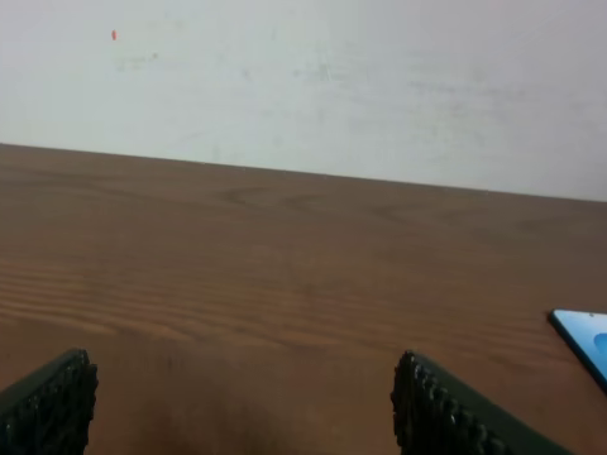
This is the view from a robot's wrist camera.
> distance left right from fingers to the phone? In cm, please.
right by 30.7
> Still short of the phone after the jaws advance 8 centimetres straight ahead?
Yes
